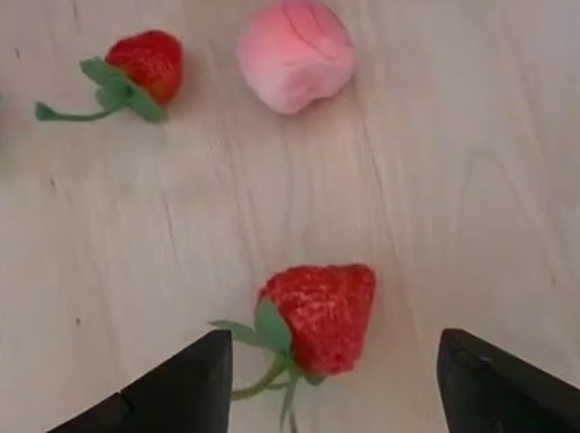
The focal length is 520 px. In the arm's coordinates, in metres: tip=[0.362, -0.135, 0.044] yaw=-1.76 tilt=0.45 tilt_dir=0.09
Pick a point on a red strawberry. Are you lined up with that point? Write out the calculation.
Red strawberry: at (318, 315)
Where the gripper would land: (328, 347)
Error right in the image ≈ -0.002 m
Error up in the image ≈ 0.008 m
Image right, in the arm's axes = (cos(yaw), sin(yaw)) = (cos(-1.76), sin(-1.76)) = (-0.188, -0.982)
Image up, in the arm's axes = (-sin(yaw), cos(yaw)) = (0.982, -0.188)
Move = error right × image right + error up × image up = -0.002 × (-0.188, -0.982) + 0.008 × (0.982, -0.188) = (0.008, 0.000) m
New position = tip + move = (0.362, -0.135) + (0.008, 0.000) = (0.370, -0.135) m
Distance to move = √(0.008² + 0.000²) = 0.008 m
Lined up (within 0.02 m)? 0.008 < 0.02, so yes
